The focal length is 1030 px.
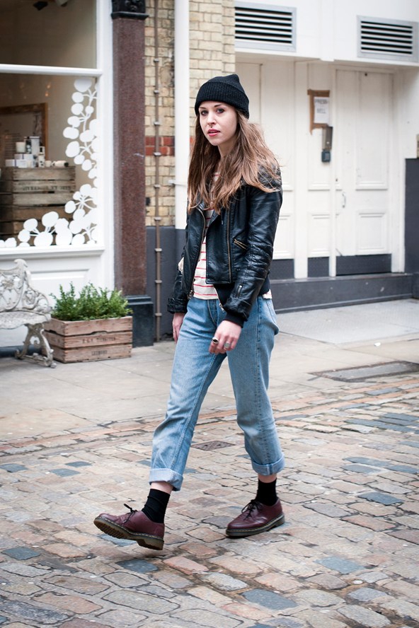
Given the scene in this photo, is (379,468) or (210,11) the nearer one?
(379,468)

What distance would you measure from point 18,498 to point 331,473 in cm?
170

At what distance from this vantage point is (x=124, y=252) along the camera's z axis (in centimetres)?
980

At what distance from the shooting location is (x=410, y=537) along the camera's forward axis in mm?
4629

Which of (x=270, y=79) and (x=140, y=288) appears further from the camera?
(x=270, y=79)

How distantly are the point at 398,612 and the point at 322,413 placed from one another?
342cm

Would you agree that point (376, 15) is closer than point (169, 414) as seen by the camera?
No

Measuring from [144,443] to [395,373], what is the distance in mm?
2969

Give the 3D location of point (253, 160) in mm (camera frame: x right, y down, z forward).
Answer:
(189, -653, 4375)

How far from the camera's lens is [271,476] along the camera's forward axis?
184 inches

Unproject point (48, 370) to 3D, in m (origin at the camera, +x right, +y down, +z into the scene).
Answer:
(-1.38, 0.48, 8.78)

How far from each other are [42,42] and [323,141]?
153 inches

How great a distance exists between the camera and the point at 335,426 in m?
6.80

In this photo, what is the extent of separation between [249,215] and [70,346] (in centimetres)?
489

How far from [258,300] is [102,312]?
15.9 feet

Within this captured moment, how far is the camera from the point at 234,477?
5.59 m

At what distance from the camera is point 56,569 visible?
4.25 m

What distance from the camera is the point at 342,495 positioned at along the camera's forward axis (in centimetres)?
525

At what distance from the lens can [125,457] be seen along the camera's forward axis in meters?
6.03

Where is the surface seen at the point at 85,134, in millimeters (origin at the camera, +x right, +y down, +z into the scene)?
(-1188, -1733, 9875)

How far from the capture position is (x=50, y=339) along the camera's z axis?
9.28m

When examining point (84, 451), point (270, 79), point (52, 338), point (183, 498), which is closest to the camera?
point (183, 498)

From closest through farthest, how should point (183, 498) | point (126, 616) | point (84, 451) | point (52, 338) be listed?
point (126, 616) → point (183, 498) → point (84, 451) → point (52, 338)
